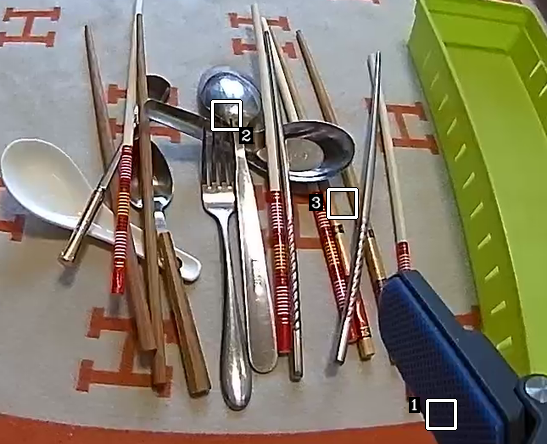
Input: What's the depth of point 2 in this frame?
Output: 0.315 m
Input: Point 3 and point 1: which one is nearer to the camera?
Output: point 1
